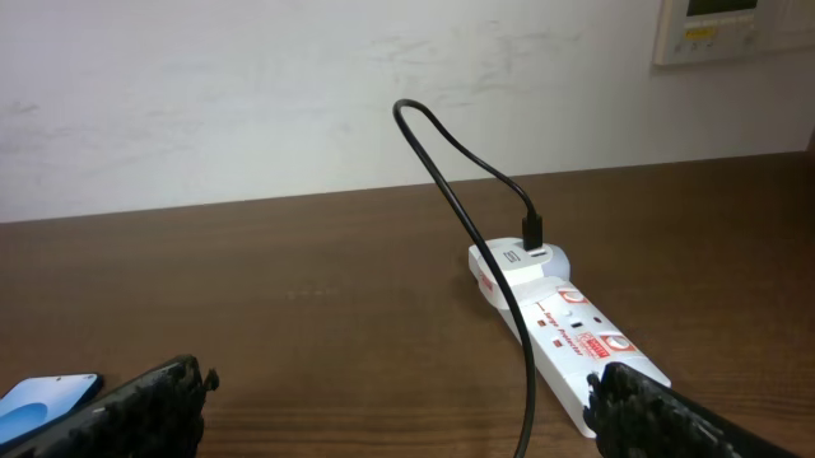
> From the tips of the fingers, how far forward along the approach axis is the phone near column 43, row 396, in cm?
That'd be 16.2 cm.
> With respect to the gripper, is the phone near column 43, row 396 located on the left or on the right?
Should be left.
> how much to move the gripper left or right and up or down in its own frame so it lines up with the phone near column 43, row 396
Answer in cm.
The gripper should go 28.1 cm to the left and 18.1 cm down.
